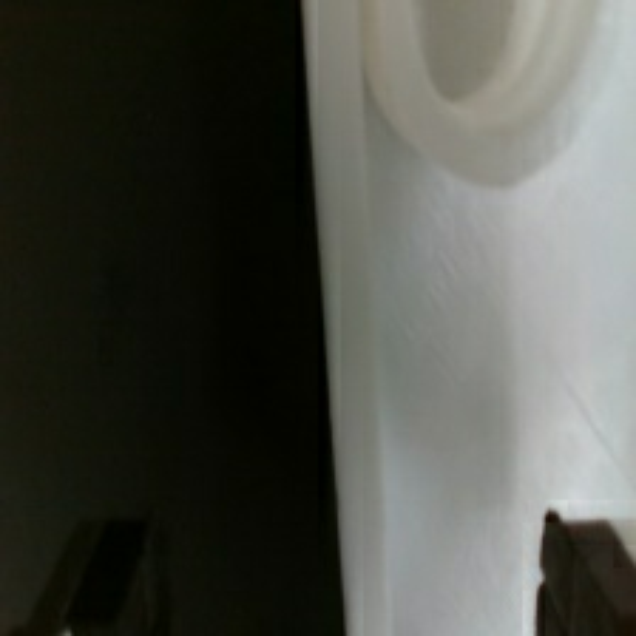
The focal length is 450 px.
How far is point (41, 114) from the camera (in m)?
0.083
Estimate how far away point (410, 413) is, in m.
0.094
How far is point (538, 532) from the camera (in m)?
0.100
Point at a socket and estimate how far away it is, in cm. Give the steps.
Position in the image: (469, 72)
Opposite edges: (373, 93), (597, 93)
Apparent span = 597 - 373 = 224 px
Real span ≈ 4.4 cm
Depth = focal length · real span / apparent span = 450 · 4.4 / 224 = 8.8 cm
